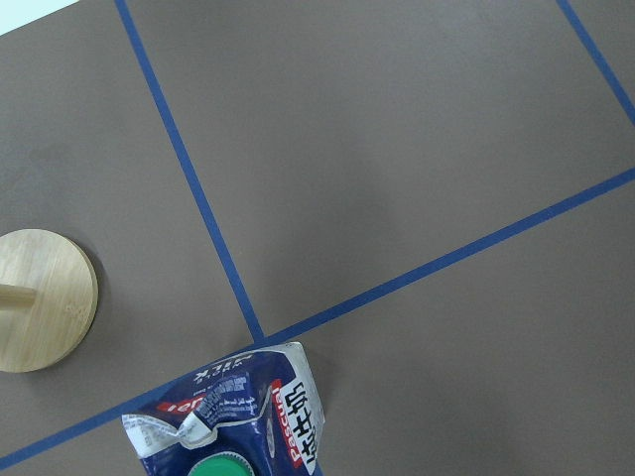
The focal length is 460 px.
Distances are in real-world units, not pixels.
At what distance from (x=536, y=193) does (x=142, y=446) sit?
376mm

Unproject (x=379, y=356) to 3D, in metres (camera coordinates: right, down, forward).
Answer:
(0.054, 0.101, 0.402)

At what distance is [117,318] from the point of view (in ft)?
1.373

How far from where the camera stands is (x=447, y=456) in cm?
38.5

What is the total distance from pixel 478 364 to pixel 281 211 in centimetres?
22.0

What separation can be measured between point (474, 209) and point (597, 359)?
16.4cm

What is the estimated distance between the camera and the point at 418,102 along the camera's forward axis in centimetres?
44.1

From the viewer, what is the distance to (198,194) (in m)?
0.436

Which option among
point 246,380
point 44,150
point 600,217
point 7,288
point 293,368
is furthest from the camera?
point 44,150

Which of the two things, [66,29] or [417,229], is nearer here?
[417,229]

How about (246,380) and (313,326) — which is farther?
(313,326)

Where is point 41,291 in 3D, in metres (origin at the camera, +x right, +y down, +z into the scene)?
(-0.248, 0.045, 0.413)

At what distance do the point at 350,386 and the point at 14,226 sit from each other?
34.9 cm

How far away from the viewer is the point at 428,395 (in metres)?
0.395

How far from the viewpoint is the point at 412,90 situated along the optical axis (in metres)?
0.444

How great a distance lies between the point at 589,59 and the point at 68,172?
1.683ft

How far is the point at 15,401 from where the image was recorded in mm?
410

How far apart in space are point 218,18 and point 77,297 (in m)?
0.304

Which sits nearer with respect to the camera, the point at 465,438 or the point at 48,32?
the point at 465,438

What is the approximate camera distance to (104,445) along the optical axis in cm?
40.0

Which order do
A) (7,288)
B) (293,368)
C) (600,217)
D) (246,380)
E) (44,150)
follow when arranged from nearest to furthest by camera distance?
(246,380), (293,368), (7,288), (600,217), (44,150)

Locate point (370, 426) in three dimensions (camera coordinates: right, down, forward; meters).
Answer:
(0.045, 0.158, 0.392)

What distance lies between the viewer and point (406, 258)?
1.364 ft
